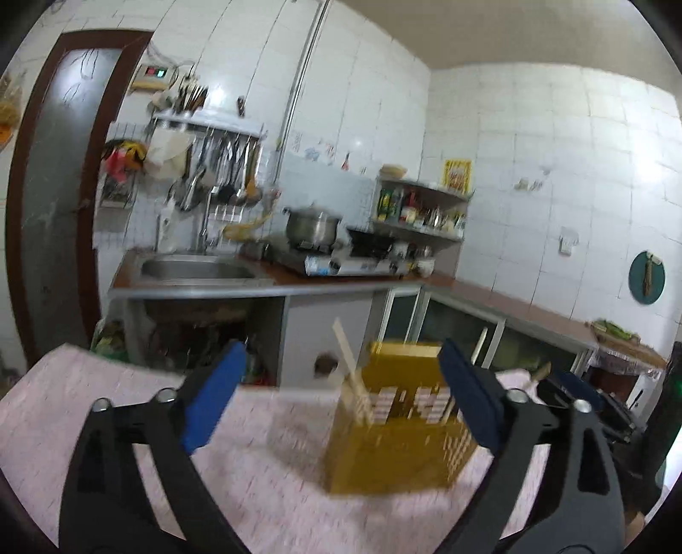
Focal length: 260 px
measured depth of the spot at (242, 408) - 0.32 m
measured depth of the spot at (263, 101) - 1.17 m
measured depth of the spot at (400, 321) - 1.49 m
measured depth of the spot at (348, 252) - 1.62 m
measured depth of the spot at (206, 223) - 1.07 m
